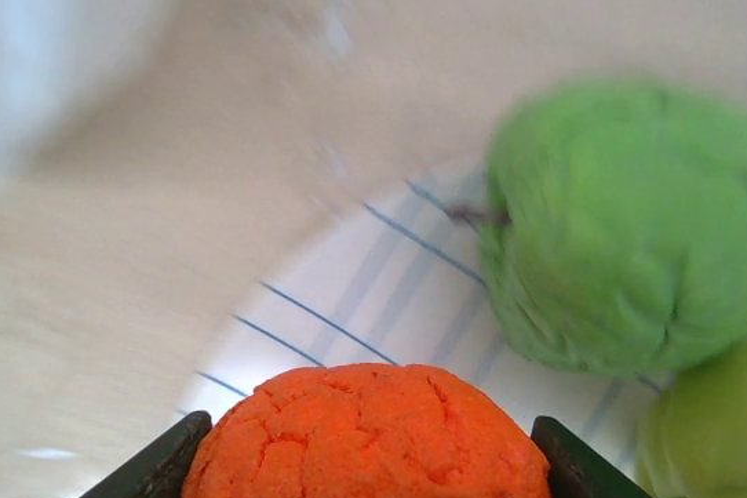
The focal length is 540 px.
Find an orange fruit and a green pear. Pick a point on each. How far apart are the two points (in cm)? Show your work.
Orange fruit: at (353, 477), depth ≈ 6.9 cm
Green pear: at (724, 442), depth ≈ 10.5 cm
Offset in the image plane ≈ 7.2 cm
Depth offset = 10.5 − 6.9 = 3.6 cm
Distance = √(offset in the image plane² + depth offset²) = √(7.2² + 3.6²) = 8.0 cm
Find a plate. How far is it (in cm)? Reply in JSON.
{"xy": [385, 290], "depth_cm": 16.5}
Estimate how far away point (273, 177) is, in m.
0.178
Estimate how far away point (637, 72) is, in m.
0.173
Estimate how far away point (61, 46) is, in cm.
18.9
